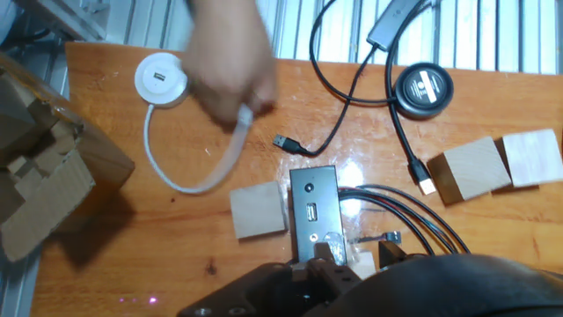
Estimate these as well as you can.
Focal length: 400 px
The range from the camera to point (186, 37) is 0.480 m.
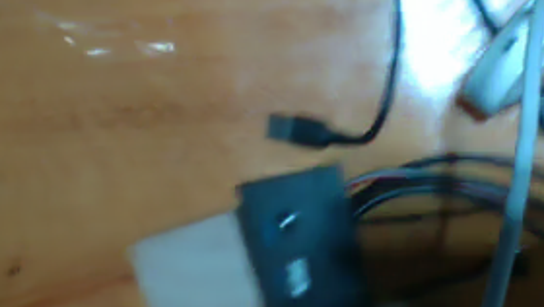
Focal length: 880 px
The range from the camera to point (203, 74) is 0.421 m.
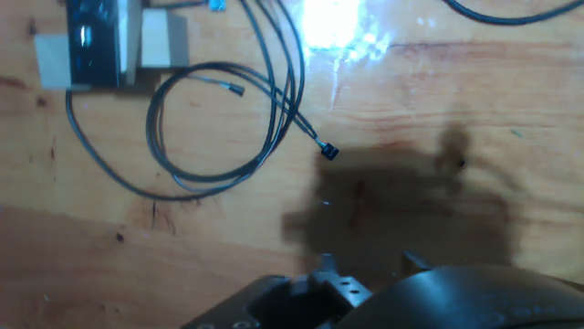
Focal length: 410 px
The range from the camera to point (51, 288) is 0.474 m.
